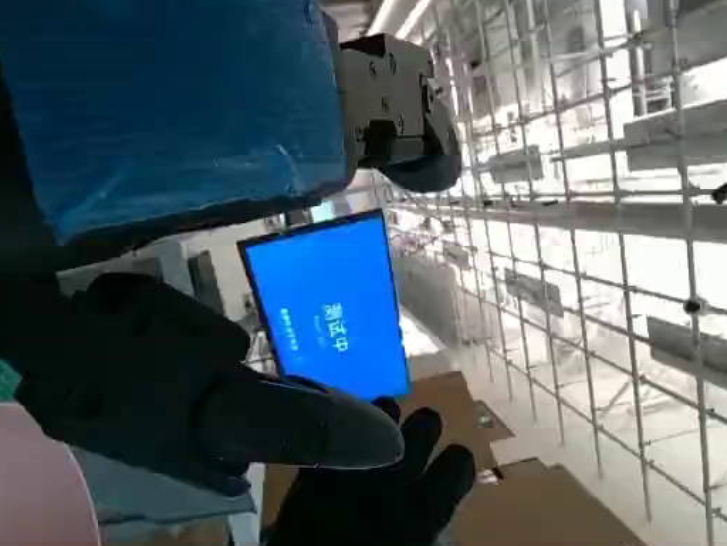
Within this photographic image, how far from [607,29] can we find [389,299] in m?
2.74

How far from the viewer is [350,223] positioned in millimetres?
1321

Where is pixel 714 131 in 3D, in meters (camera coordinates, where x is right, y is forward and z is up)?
(1.644, 2.629, 0.661)

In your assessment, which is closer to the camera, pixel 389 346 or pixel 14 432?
pixel 14 432

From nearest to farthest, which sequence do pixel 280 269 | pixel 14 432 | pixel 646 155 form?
pixel 14 432 → pixel 280 269 → pixel 646 155

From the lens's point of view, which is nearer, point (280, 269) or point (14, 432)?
point (14, 432)

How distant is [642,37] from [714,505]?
2.57 meters

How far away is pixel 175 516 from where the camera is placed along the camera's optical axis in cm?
106.0

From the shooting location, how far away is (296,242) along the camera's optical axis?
129.8 cm

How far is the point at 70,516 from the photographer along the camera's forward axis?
37.8cm

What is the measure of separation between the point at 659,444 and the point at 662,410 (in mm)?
224

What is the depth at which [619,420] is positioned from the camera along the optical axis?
12.407 feet

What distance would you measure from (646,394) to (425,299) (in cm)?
275.1

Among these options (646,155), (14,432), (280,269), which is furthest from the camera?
(646,155)

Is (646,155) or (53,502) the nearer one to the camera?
(53,502)

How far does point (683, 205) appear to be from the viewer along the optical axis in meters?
2.86

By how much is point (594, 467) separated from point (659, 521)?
1.926 ft

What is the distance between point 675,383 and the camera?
3.29 metres

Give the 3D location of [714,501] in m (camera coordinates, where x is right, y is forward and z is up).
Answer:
(1.953, 3.038, -1.267)

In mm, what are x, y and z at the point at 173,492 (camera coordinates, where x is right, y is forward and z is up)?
(-366, 1049, -423)

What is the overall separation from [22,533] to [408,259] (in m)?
5.67

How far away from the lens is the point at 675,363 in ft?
10.62

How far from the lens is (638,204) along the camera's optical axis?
3.22 m
